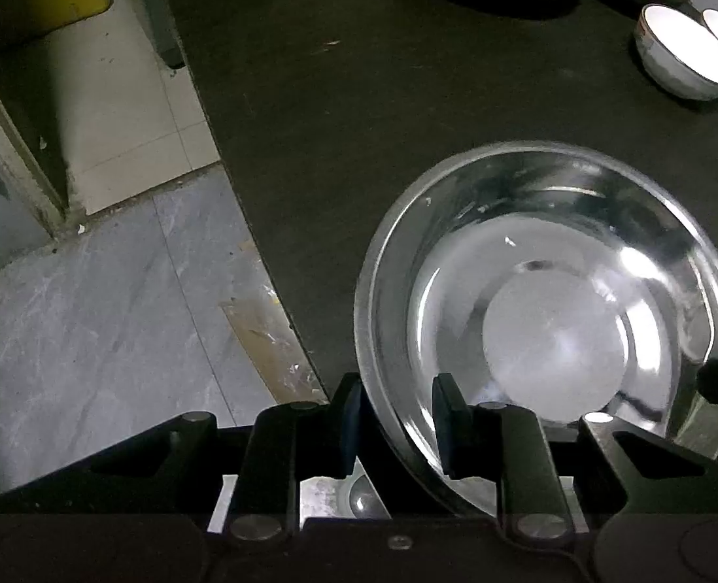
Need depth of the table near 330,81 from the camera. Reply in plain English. Seen from the camera, the table near 330,81 lies at a depth of 9.8 inches.
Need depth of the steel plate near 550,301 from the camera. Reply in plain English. Seen from the camera, the steel plate near 550,301 lies at a depth of 8.0 inches.
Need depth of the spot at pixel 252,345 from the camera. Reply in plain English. Seen from the camera, the spot at pixel 252,345 lies at a depth of 25.0 inches.
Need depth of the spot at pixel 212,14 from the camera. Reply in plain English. Seen from the camera, the spot at pixel 212,14 lies at a depth of 10.6 inches.
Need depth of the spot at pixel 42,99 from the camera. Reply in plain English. Seen from the camera, the spot at pixel 42,99 lies at a depth of 45.1 inches.
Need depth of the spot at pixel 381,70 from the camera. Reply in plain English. Seen from the camera, the spot at pixel 381,70 lies at a depth of 10.1 inches.
